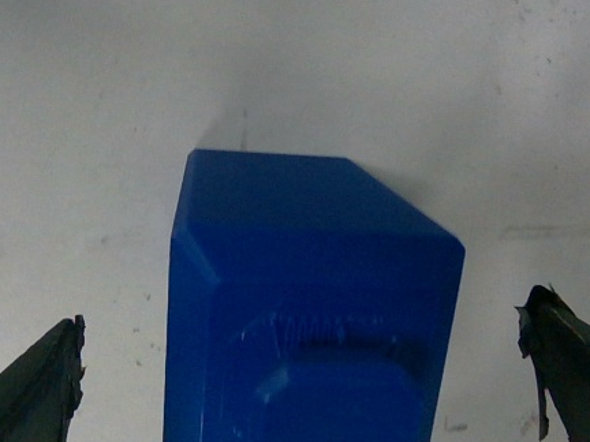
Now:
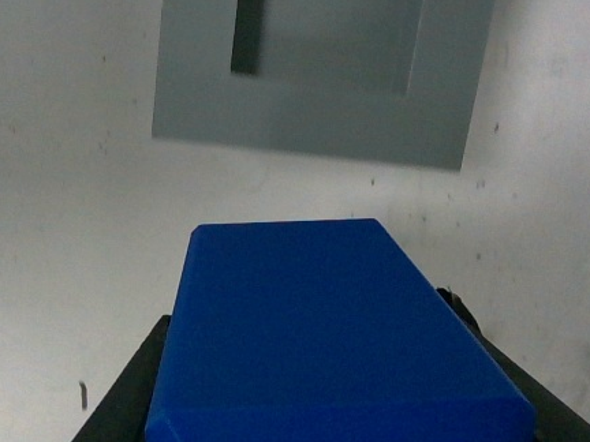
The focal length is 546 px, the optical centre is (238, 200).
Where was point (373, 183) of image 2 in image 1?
out of view
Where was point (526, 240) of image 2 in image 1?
out of view
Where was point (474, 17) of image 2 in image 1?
out of view
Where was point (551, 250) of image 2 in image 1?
out of view
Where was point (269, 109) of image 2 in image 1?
out of view
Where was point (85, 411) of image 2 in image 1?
out of view
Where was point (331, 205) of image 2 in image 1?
out of view
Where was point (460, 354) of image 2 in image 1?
on the gripper
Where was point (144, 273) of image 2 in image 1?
[75, 89]
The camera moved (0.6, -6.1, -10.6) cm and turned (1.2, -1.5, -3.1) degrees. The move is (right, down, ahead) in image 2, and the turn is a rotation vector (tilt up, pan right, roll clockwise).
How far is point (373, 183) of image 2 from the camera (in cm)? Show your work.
Same point in image 1: out of view, so can't triangulate
Depth by eye ≈ 24.2 cm
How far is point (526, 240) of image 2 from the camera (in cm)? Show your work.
Same point in image 1: out of view, so can't triangulate
Depth by eye ≈ 25.0 cm
